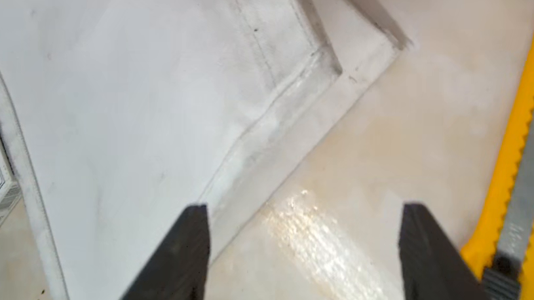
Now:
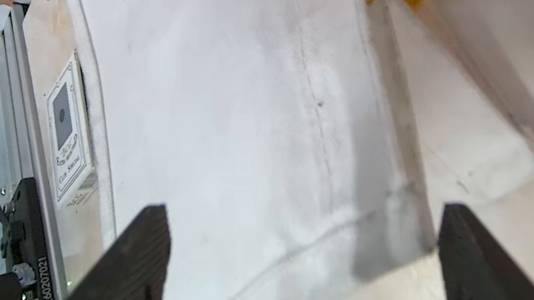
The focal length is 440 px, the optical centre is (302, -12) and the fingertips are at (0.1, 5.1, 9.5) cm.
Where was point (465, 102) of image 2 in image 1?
[349, 20]
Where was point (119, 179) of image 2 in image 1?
[48, 181]
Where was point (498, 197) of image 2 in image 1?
[375, 79]
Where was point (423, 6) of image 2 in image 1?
out of view
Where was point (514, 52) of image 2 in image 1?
out of view
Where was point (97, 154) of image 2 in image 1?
[18, 168]
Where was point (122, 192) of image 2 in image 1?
[54, 193]
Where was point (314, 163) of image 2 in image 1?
[257, 67]
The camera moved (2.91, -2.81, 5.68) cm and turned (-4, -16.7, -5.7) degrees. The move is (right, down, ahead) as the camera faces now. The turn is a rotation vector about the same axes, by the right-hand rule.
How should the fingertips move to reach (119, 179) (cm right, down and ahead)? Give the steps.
Match in image 1: (48, 181)
Lens distortion: small
Without the rotation = (48, 181) rotated by (4, 16.7, 5.7) degrees = (188, 109)
Shift in y = 109 - 179 = -70 px
Pixels from centre = 109 - (-12) = 121 px
Depth = (focal length · move down - pixels from centre · move ahead) / shift = (440 · (-2.81) - 121 · 5.68) / (-70) = (-1236.4 - 687.28) / (-70) = -1923.68 / (-70) = 27.5 cm
Right of the camera ≈ -11.5 cm
Down from the camera ≈ 11.2 cm
Offset = (right, down, depth) - fingertips = (-11.5, 11.2, 27.5) - (0.1, 5.1, 9.5) = (-11.6, 6.1, 18.0) cm
If I closed now, would that point be between the fingertips? no
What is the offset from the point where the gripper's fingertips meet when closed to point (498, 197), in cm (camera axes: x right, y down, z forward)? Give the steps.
Match in image 1: (375, 79)
Lens distortion: small
Without the rotation = (375, 79) rotated by (4, 16.7, 5.7) degrees = (506, 68)
Shift in y = 68 - 197 = -129 px
Pixels from centre = 68 - (-12) = 80 px
Depth = (focal length · move down - pixels from centre · move ahead) / shift = (440 · (-2.81) - 80 · 5.68) / (-129) = (-1236.4 - 454.4) / (-129) = -1690.8 / (-129) = 13.1 cm
Right of the camera ≈ 5.8 cm
Down from the camera ≈ 5.8 cm
Offset = (right, down, depth) - fingertips = (5.8, 5.8, 13.1) - (0.1, 5.1, 9.5) = (5.7, 0.7, 3.6) cm
If I closed now, would that point be between the fingertips? no
